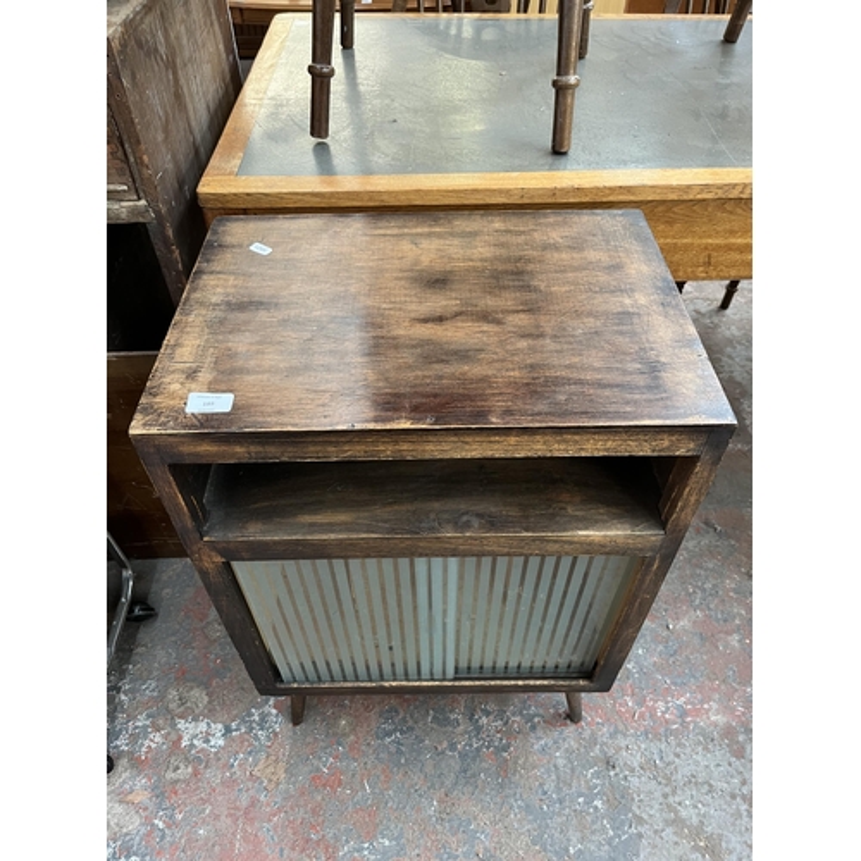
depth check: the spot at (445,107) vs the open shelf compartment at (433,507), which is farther spot at (445,107)
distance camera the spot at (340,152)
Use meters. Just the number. 1.234
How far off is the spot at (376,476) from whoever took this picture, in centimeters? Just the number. 102.2
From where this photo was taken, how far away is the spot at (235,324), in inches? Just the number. 37.4
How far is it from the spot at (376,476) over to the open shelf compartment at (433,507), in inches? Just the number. 3.0
